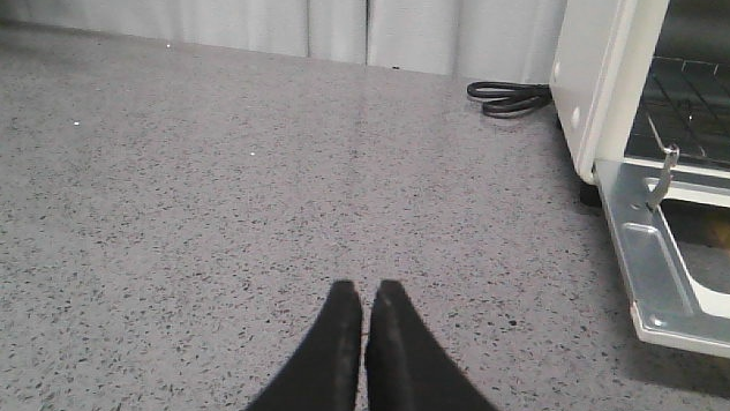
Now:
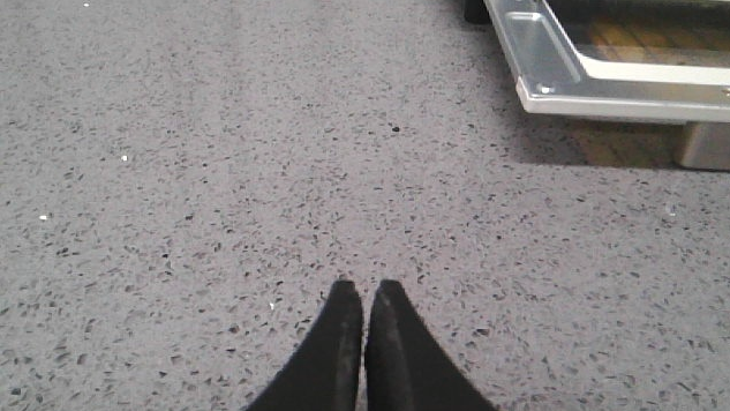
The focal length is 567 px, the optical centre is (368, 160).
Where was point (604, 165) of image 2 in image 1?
[713, 393]
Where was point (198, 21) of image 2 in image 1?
[340, 178]
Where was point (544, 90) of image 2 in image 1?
[657, 323]
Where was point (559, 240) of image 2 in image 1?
out of view
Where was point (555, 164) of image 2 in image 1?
[664, 385]
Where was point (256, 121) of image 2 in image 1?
hidden
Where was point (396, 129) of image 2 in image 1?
[511, 322]
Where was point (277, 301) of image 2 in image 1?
out of view
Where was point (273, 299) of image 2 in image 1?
out of view
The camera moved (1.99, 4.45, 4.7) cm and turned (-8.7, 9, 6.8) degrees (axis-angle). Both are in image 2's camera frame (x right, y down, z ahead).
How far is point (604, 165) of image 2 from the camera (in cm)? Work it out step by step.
Match in image 1: (713, 393)
Lens distortion: small
Without the rotation = (713, 393) rotated by (8.7, -9, -6.8) degrees = (606, 252)
Shift in y = 252 - 165 = 87 px
Pixels from centre = 252 - 160 = 92 px
Depth = (focal length · move down - pixels from centre · move ahead) / shift = (567 · 4.45 - 92 · 4.7) / 87 = (2523.15 - 432.4) / 87 = 2090.75 / 87 = 24.0 cm
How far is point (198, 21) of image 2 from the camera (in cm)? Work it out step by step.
Match in image 1: (340, 178)
Lens distortion: small
Without the rotation = (340, 178) rotated by (8.7, -9, -6.8) degrees = (246, 100)
Shift in y = 100 - 21 = 79 px
Pixels from centre = 100 - 160 = -60 px
Depth = (focal length · move down - pixels from centre · move ahead) / shift = (567 · 4.45 - (-60) · 4.7) / 79 = (2523.15 - (-282)) / 79 = 2805.15 / 79 = 35.5 cm
